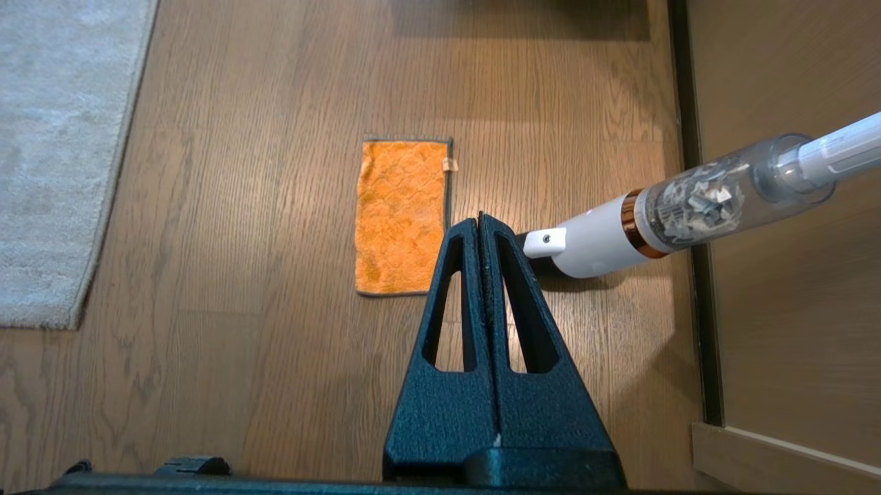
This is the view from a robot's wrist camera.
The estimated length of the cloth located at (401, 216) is 246 millimetres.
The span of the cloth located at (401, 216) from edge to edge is 144 millimetres.
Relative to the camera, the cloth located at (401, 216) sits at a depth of 672 millimetres.
